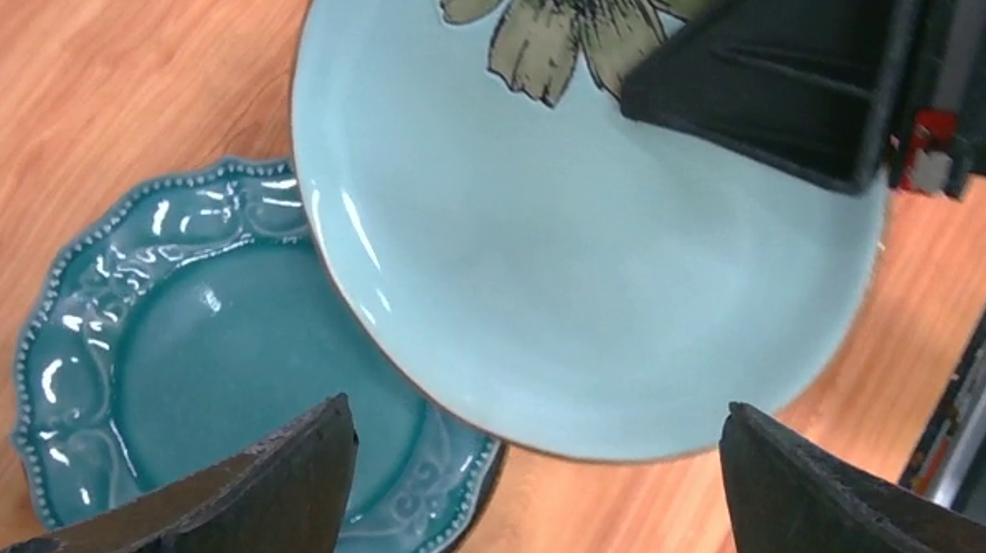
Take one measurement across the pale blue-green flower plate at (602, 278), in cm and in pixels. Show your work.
True size ≈ 18.9 cm
Opposite edges: (303, 194), (887, 194)
Apparent size = 887 - 303 = 584 px
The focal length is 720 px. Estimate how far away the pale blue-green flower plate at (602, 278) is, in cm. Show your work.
Depth = focal length · true size / apparent size = 720 · 18.9 / 584 = 23.3 cm
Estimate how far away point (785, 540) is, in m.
0.111
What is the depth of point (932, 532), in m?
0.082
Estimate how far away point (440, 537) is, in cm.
31.1
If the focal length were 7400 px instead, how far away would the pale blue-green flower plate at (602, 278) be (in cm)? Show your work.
Depth = focal length · true size / apparent size = 7400 · 18.9 / 584 = 239.5 cm
